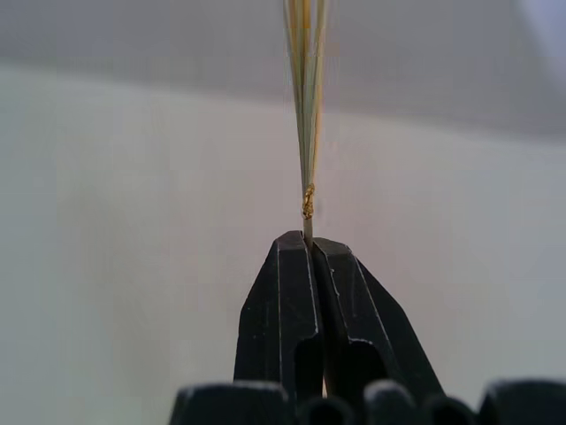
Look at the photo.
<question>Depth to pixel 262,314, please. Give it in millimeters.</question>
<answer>65 mm.</answer>
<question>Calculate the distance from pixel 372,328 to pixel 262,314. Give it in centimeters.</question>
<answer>2 cm.</answer>
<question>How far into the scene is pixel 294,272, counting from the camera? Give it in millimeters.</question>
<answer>72 mm.</answer>
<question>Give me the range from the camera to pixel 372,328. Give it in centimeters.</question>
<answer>6 cm.</answer>
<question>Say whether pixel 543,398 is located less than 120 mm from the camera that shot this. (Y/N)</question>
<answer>Y.</answer>
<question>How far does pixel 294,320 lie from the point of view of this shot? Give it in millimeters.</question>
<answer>62 mm.</answer>
